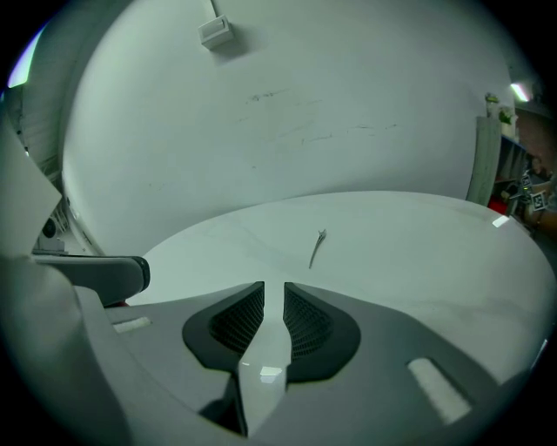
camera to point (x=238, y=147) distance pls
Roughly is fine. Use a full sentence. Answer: The depth of point (x=238, y=147) is 0.35 m.
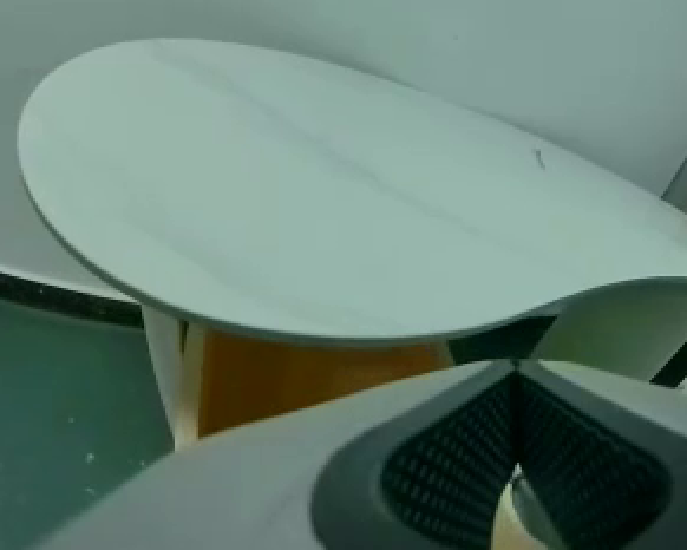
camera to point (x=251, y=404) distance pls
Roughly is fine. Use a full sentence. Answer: The depth of point (x=251, y=404) is 0.37 m.
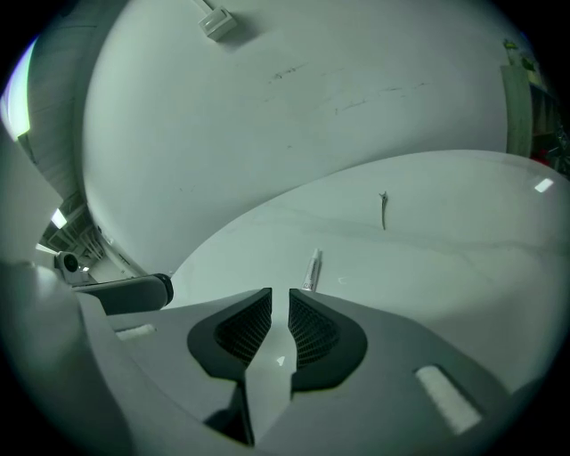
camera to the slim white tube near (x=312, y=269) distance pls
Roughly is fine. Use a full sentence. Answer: The depth of the slim white tube near (x=312, y=269) is 0.17 m.
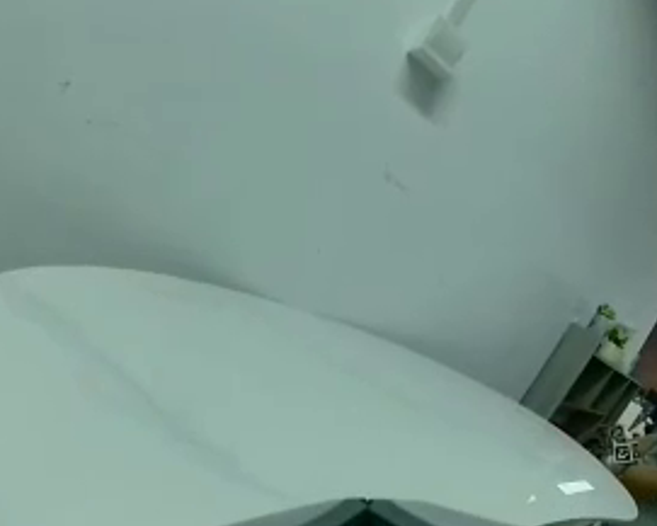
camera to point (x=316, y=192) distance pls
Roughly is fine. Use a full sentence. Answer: The depth of point (x=316, y=192) is 0.67 m.
